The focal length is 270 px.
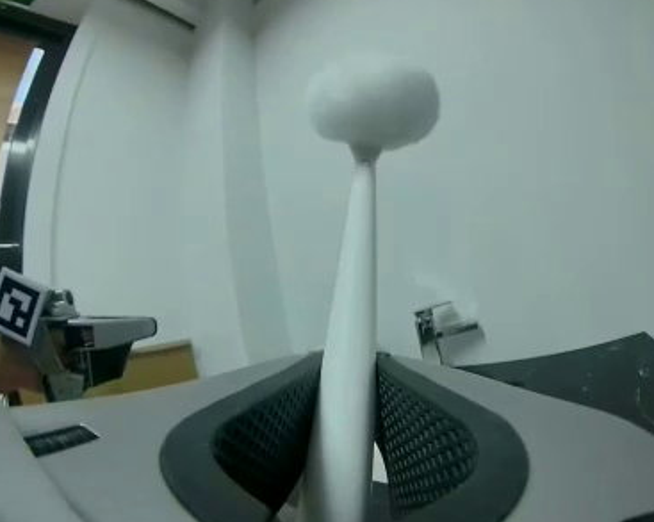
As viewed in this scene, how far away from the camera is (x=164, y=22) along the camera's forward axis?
4.092 feet

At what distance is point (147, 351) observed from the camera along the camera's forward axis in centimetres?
107.4

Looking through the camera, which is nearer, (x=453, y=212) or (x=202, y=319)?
(x=453, y=212)

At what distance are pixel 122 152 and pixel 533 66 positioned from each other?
175.5 cm

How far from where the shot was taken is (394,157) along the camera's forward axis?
2.777 feet

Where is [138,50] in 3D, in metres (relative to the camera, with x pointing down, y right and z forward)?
(-1.184, -1.169, 1.137)

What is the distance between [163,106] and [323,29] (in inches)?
39.09

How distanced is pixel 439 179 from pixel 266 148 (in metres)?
0.84

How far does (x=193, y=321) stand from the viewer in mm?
1239

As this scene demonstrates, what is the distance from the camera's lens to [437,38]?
0.71 metres

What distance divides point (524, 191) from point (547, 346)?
448 mm

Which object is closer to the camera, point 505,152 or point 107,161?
point 505,152

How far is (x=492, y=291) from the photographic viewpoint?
2.298ft

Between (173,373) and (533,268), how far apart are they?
1.44 metres

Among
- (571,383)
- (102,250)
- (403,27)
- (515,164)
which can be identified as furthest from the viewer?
(102,250)

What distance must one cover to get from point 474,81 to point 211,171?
1112mm

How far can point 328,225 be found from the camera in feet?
3.34

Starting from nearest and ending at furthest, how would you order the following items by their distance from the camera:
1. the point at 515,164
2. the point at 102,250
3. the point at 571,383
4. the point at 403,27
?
the point at 571,383
the point at 515,164
the point at 403,27
the point at 102,250

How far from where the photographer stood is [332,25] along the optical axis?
964 millimetres

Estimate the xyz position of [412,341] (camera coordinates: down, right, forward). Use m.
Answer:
(0.268, 0.274, 0.854)

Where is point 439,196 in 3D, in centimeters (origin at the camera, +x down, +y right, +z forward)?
(-19.3, 34.7, 77.1)

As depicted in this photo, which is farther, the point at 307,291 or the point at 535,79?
the point at 307,291

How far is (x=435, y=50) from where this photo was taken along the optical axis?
719 mm
